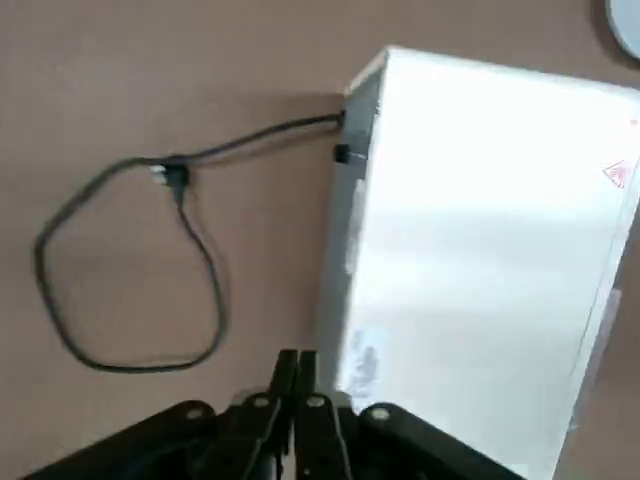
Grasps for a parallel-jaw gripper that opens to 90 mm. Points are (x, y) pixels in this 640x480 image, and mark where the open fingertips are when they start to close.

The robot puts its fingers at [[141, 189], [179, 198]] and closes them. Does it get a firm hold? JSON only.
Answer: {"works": false, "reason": "slips"}

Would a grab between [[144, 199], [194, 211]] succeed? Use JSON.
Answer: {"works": false, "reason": "misses"}

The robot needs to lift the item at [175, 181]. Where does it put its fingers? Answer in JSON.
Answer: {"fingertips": [[154, 174], [192, 180]]}

